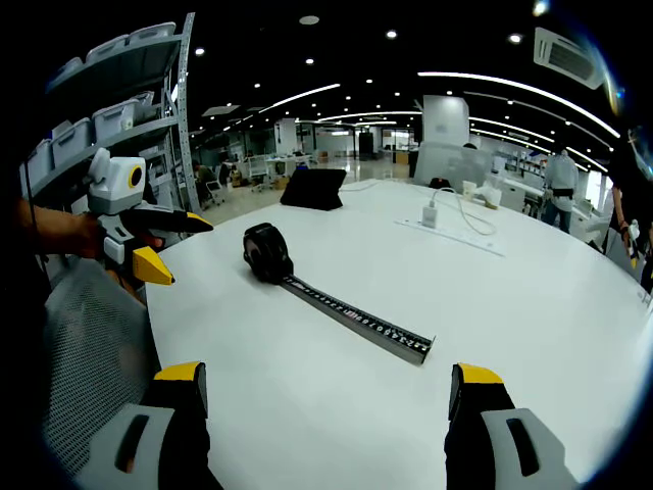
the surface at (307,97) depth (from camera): 425 cm
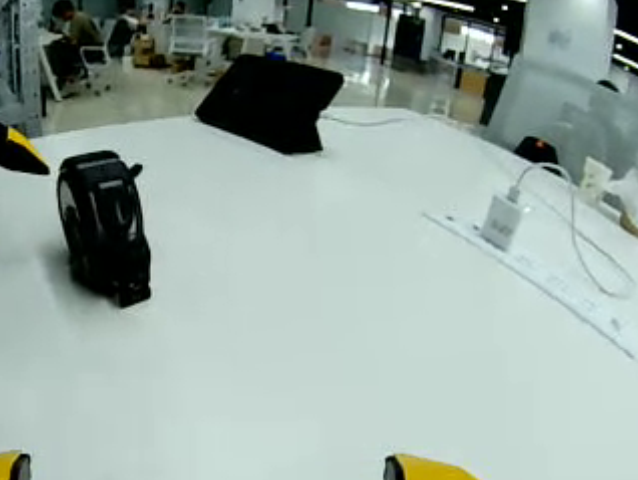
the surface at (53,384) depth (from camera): 19 cm
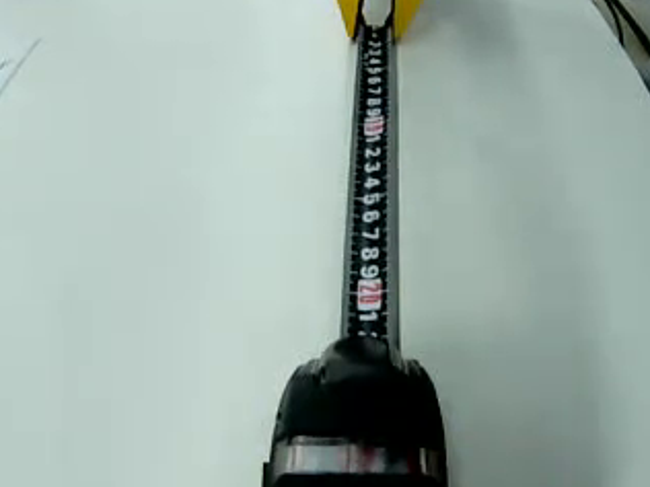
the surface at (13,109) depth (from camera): 31 cm
